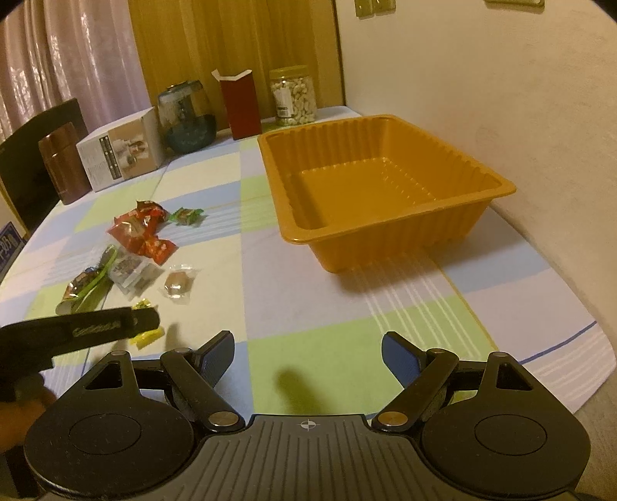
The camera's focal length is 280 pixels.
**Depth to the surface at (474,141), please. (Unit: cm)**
around 29.0 centimeters

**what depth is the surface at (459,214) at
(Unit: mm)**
around 216 millimeters

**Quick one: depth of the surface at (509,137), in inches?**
around 9.0 inches

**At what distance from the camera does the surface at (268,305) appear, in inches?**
around 9.3 inches

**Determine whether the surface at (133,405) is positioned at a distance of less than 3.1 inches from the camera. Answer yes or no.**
yes

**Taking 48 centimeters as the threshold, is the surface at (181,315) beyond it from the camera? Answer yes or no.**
no

